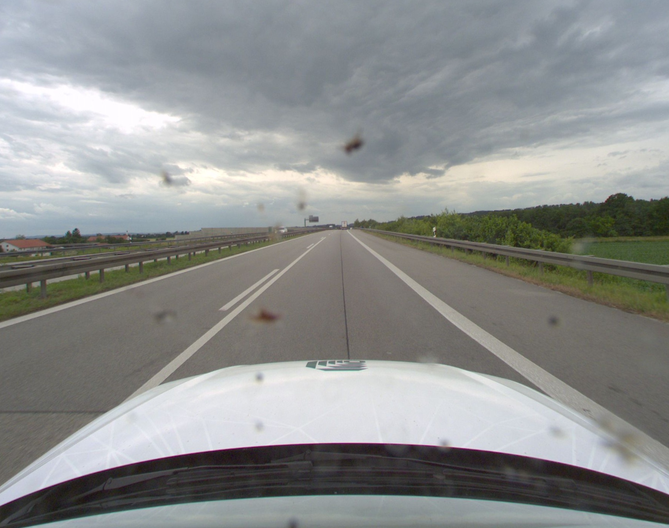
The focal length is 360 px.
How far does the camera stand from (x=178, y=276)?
11.4 m

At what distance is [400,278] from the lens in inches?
403

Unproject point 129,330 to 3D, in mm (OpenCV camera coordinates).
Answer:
(-3035, 960, 5509)

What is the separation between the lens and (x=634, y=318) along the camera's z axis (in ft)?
19.0

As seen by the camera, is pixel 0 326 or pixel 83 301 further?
pixel 83 301

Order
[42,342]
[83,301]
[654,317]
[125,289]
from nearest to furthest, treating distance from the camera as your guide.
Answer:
[42,342]
[654,317]
[83,301]
[125,289]

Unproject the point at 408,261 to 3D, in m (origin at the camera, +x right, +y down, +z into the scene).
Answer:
(3.04, -0.16, 15.10)

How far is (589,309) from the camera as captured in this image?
6413mm

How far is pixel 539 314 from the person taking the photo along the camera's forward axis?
20.2 feet

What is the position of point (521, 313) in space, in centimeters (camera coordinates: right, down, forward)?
(310, 79, 619)

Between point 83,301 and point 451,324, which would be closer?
point 451,324

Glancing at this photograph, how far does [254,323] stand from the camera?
587cm

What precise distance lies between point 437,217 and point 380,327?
26.8m

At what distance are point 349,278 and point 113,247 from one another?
3572cm

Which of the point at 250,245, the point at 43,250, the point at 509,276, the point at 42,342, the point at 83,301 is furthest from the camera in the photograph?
the point at 43,250

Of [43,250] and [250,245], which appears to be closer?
[250,245]

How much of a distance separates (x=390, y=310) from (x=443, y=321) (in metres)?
1.02

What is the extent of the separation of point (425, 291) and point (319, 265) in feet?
20.0

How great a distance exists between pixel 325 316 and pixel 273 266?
7.90m

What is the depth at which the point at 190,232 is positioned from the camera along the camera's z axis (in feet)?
186

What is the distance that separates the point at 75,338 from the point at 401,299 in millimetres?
5553

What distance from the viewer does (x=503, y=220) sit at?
22071mm

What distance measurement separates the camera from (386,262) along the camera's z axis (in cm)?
1461
